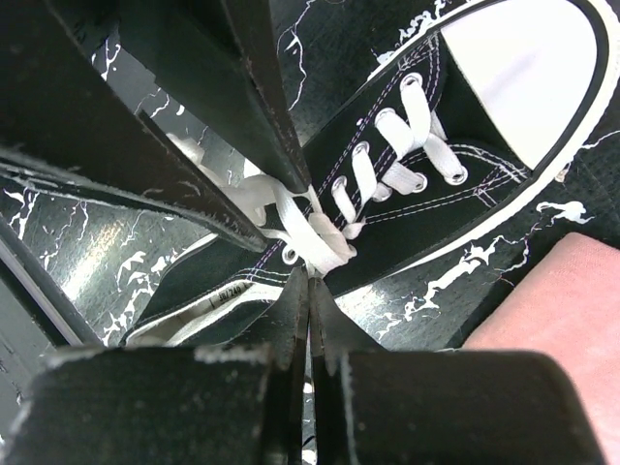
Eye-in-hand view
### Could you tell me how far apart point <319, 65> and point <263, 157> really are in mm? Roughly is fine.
104 millimeters

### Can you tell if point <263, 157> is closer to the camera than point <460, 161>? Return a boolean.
true

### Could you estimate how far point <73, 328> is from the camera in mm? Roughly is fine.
303 millimeters

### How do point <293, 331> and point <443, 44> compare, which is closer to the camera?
point <293, 331>

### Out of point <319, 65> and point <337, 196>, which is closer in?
point <337, 196>

